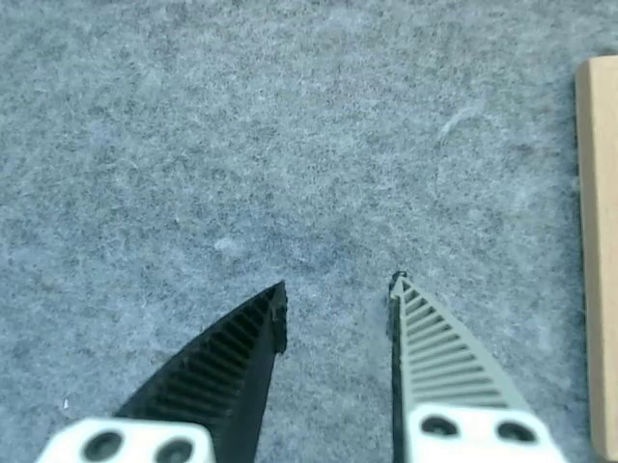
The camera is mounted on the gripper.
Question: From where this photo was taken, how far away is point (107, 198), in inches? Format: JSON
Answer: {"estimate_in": 6.0}

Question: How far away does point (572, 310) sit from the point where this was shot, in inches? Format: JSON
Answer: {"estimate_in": 5.4}

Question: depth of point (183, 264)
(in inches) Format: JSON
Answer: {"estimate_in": 5.9}

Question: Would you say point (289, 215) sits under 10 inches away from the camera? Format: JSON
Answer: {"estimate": true}

